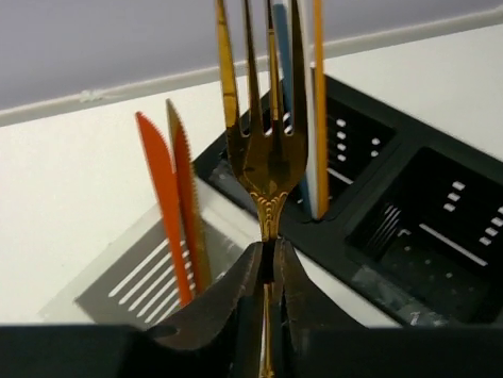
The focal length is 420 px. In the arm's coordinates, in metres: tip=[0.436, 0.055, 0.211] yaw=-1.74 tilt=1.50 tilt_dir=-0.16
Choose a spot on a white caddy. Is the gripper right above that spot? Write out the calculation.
White caddy: pixel (139, 282)
Going straight down, the gripper lands at: (311, 374)
Error right in the picture ≈ -0.087 m
Error up in the picture ≈ 0.028 m
Picture right, in the arm's axes = (cos(yaw), sin(yaw)) = (cos(-1.74), sin(-1.74)) = (-0.168, -0.986)
Picture up, in the arm's axes = (-sin(yaw), cos(yaw)) = (0.986, -0.168)
Move = error right × picture right + error up × picture up = -0.087 × (-0.168, -0.986) + 0.028 × (0.986, -0.168) = (0.042, 0.081) m
Goal = tip + move = (0.436, 0.055) + (0.042, 0.081) = (0.478, 0.136) m
Length of the move = √(0.042² + 0.081²) = 0.091 m
Lined up (within 0.02 m)? 0.091 ≥ 0.02, so no
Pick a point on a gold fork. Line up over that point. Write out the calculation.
Gold fork: pixel (263, 142)
Going straight down, the gripper lands at: (311, 374)
Error right in the picture ≈ 0.002 m
Error up in the picture ≈ 0.026 m
Picture right, in the arm's axes = (cos(yaw), sin(yaw)) = (cos(-1.74), sin(-1.74)) = (-0.168, -0.986)
Picture up, in the arm's axes = (-sin(yaw), cos(yaw)) = (0.986, -0.168)
Move = error right × picture right + error up × picture up = 0.002 × (-0.168, -0.986) + 0.026 × (0.986, -0.168) = (0.025, -0.006) m
Goal = tip + move = (0.436, 0.055) + (0.025, -0.006) = (0.461, 0.049) m
Length of the move = √(0.025² + (-0.006)²) = 0.026 m
Already lined up (within 0.02 m)? 0.026 ≥ 0.02, so no
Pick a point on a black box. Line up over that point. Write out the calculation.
Black box: pixel (400, 168)
Going straight down, the gripper lands at: (311, 374)
Error right in the picture ≈ 0.062 m
Error up in the picture ≈ 0.073 m
Picture right, in the arm's axes = (cos(yaw), sin(yaw)) = (cos(-1.74), sin(-1.74)) = (-0.168, -0.986)
Picture up, in the arm's axes = (-sin(yaw), cos(yaw)) = (0.986, -0.168)
Move = error right × picture right + error up × picture up = 0.062 × (-0.168, -0.986) + 0.073 × (0.986, -0.168) = (0.062, -0.073) m
Goal = tip + move = (0.436, 0.055) + (0.062, -0.073) = (0.498, -0.018) m
Length of the move = √(0.062² + (-0.073)²) = 0.096 m
Already lined up (within 0.02 m)? 0.096 ≥ 0.02, so no
